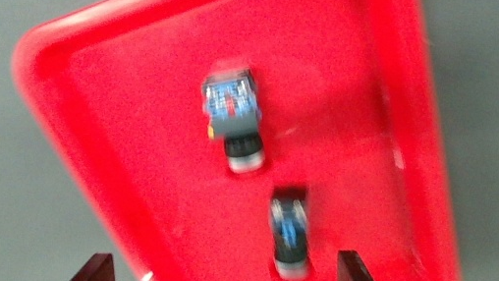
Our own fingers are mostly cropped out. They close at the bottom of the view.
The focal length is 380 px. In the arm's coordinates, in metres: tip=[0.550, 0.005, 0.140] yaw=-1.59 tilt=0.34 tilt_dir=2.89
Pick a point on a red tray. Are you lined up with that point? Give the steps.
Red tray: pixel (312, 5)
Spot straight below the gripper: (249, 154)
Offset right in the image: about 0.042 m
Offset up in the image: about 0.097 m
Image right, in the arm's axes = (cos(yaw), sin(yaw)) = (cos(-1.59), sin(-1.59)) = (-0.019, -1.000)
Image up, in the arm's axes = (-sin(yaw), cos(yaw)) = (1.000, -0.019)
Move = offset right * image right + offset up * image up = 0.042 * (-0.019, -1.000) + 0.097 * (1.000, -0.019) = (0.096, -0.044) m
Goal = tip + move = (0.550, 0.005) + (0.096, -0.044) = (0.646, -0.039) m
Length of the move = sqrt(0.096^2 + (-0.044)^2) = 0.106 m
Lined up (within 0.02 m)? 0.106 >= 0.02, so no
